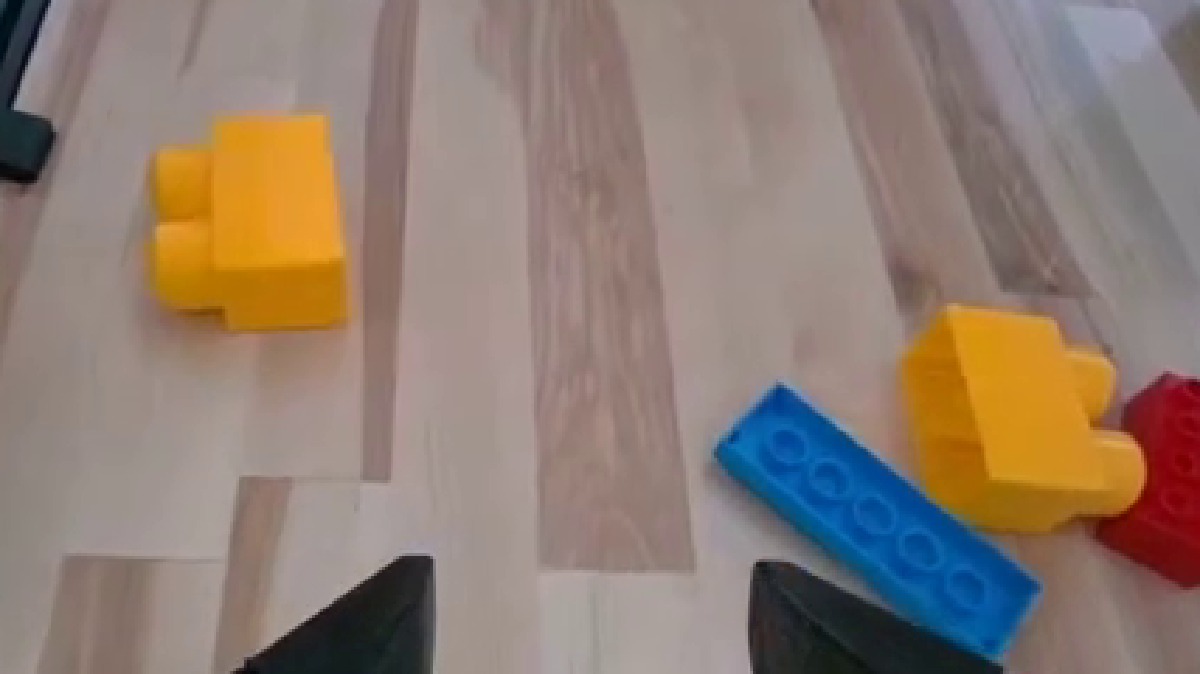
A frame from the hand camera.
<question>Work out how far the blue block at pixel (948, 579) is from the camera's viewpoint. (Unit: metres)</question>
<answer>Its depth is about 0.263 metres.</answer>
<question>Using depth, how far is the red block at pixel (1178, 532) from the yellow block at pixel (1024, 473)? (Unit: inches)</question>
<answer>Best guess: 2.2 inches.</answer>
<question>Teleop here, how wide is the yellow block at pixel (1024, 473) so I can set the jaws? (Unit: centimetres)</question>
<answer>It measures about 6.3 centimetres.</answer>
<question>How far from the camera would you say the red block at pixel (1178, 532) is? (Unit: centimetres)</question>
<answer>Looks like 27.2 centimetres.</answer>
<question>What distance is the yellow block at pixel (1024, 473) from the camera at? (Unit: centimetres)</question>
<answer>Close to 26.3 centimetres.</answer>
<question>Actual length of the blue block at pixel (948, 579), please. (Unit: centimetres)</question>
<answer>Roughly 9.7 centimetres at its longest.</answer>
